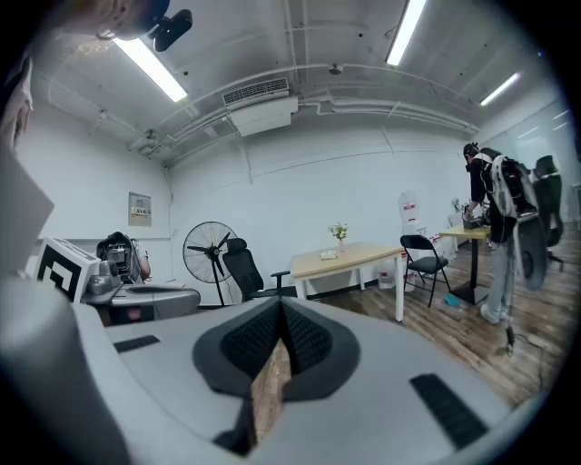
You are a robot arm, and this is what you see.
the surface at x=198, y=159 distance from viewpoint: 222 cm
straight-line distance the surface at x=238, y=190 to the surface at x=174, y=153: 162 cm
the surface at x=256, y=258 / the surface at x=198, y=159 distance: 221 cm
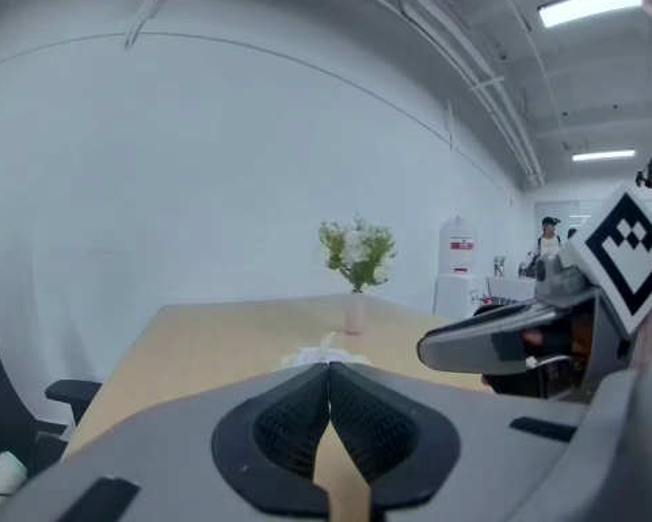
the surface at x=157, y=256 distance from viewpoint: 69 cm
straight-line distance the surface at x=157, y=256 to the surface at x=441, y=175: 208 cm
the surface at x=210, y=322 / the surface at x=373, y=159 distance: 124 cm
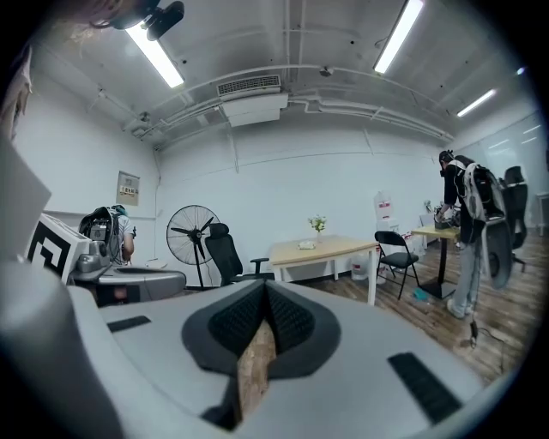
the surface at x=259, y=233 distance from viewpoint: 202 cm
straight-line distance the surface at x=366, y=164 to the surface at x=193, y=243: 313 cm
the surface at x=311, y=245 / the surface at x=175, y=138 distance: 315 cm
